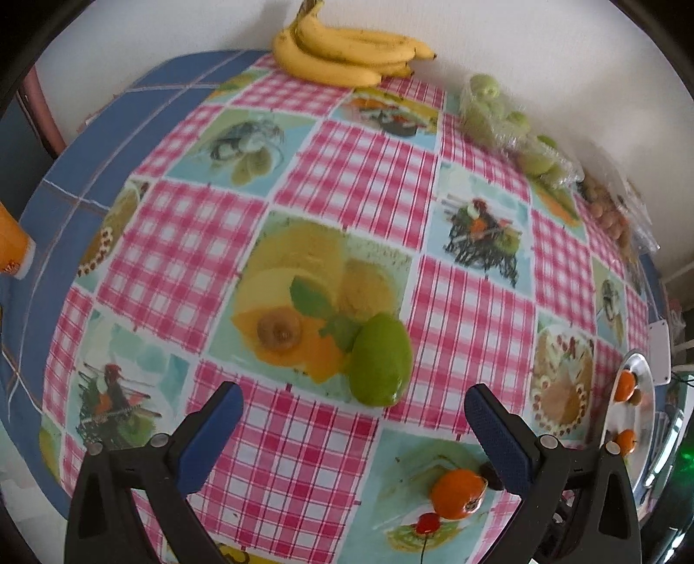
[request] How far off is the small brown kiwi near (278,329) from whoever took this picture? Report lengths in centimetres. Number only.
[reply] 16.4
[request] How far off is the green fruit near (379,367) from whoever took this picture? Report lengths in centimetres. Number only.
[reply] 13.7
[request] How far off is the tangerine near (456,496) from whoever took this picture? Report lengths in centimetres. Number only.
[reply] 12.2
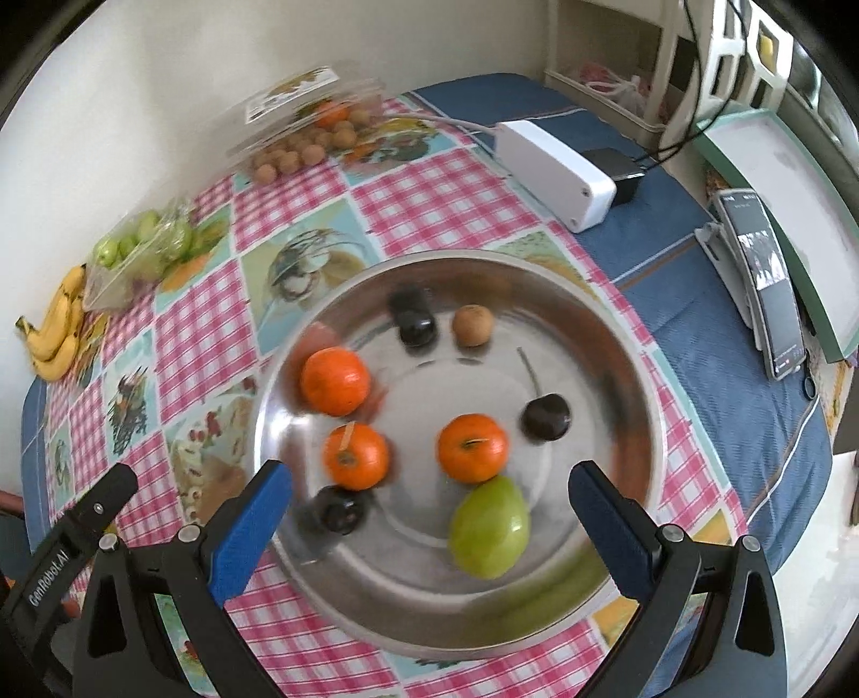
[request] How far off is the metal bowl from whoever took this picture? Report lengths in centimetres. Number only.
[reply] 16.1
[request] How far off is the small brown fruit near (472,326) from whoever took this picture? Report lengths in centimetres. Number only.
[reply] 18.6
